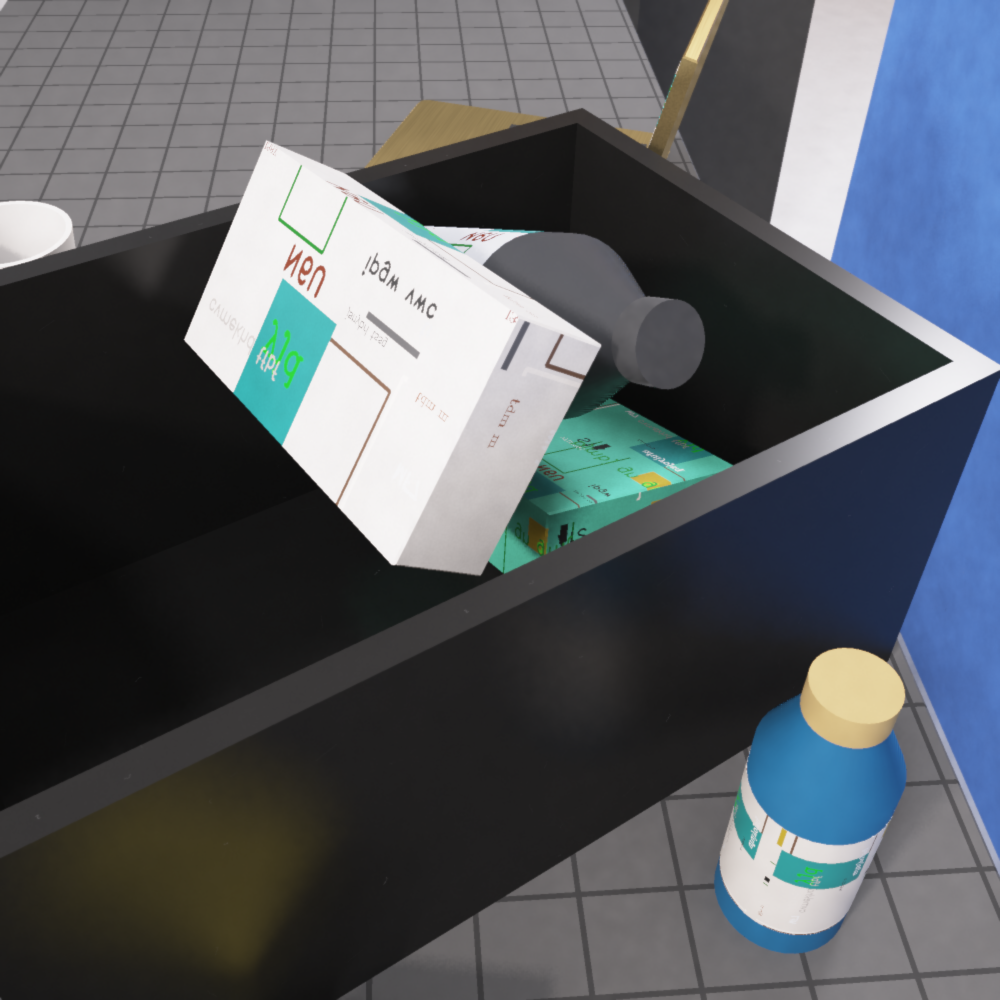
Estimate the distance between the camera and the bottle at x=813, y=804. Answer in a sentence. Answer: The camera depth at the bottle at x=813, y=804 is 37.1 cm.
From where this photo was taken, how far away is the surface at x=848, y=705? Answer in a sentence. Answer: The z-distance from the camera to the surface at x=848, y=705 is 35.6 cm.
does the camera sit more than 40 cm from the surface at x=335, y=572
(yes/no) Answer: Yes
